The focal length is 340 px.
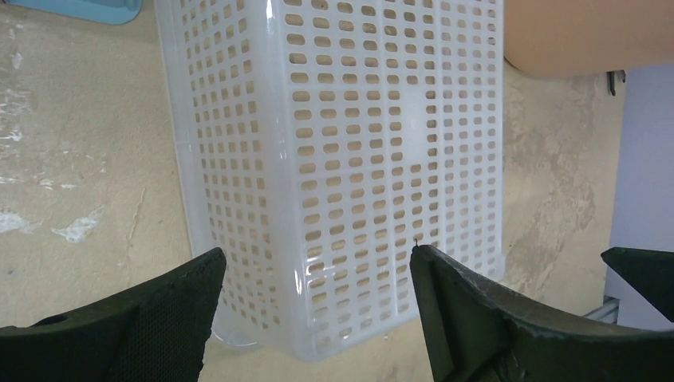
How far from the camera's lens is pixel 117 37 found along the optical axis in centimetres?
22.0

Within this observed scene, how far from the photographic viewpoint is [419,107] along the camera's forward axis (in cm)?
22.3

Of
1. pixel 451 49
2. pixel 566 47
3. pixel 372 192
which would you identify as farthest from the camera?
pixel 566 47

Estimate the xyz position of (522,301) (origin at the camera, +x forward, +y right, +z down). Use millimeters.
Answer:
(86, 48, 28)

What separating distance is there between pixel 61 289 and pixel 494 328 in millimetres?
258

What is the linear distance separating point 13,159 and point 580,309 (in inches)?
30.35

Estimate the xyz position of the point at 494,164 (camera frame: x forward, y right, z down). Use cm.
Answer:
(26.8, 12.5, -2.1)

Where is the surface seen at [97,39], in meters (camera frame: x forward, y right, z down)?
(0.215, -0.150, -0.095)

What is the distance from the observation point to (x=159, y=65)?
234mm

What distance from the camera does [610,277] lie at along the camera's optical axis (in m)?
0.645

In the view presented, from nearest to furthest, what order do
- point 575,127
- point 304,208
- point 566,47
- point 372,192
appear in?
1. point 304,208
2. point 372,192
3. point 566,47
4. point 575,127

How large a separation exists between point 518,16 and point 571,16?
5.1 centimetres

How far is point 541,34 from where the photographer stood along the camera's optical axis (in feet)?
1.144

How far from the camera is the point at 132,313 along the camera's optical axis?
7.9 cm

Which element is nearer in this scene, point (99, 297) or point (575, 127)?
point (99, 297)

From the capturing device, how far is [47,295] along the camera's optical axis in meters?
0.216

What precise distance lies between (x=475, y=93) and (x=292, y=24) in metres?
0.144

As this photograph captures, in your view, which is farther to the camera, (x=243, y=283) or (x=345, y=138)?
(x=243, y=283)

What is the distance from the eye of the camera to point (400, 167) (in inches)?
8.65

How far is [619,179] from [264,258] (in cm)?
70.4

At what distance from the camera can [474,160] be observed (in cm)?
25.6

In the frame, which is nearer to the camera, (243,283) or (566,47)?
(243,283)

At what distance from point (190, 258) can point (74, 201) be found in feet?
0.269
